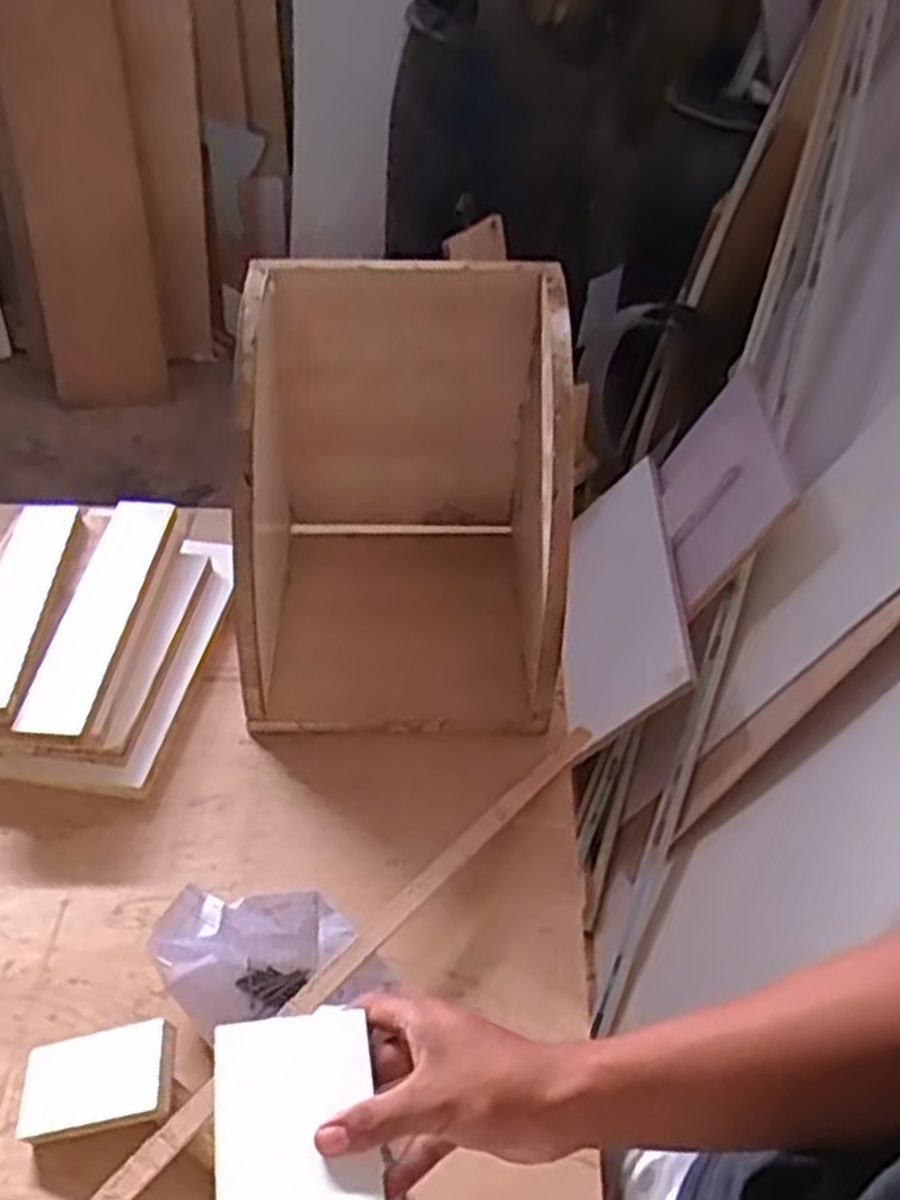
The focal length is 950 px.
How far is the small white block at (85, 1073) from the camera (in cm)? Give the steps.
Opposite edges: (20, 1097), (173, 1065)
Real size ≈ 10.9 cm
Size in the image = √((173 − 20)² + (1097 − 1065)²) = 156 px
Depth = focal length × real size / size in the image = 950 × 10.9 / 156 = 66.4 cm
